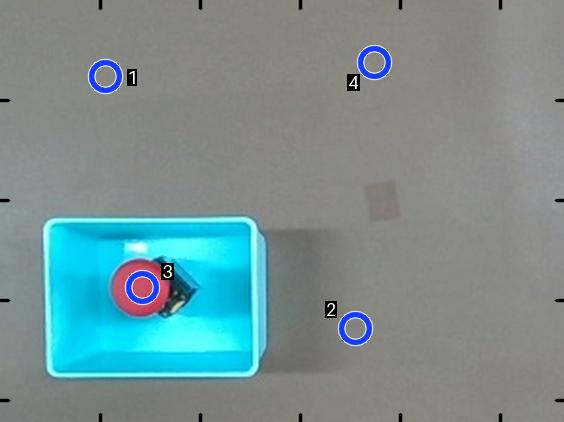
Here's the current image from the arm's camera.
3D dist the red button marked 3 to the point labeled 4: 240 mm
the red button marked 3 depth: 499 mm
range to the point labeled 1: 599 mm
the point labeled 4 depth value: 568 mm
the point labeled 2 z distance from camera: 555 mm
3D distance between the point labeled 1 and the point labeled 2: 271 mm
